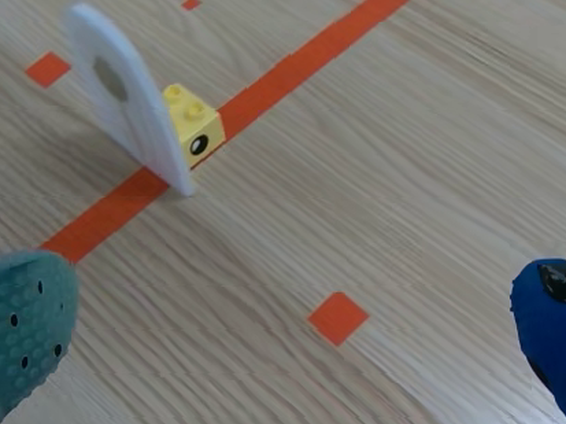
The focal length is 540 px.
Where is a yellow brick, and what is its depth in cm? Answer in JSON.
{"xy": [192, 122], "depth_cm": 25.6}
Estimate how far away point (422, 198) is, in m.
0.263
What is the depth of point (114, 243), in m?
0.248
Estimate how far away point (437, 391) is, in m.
0.221
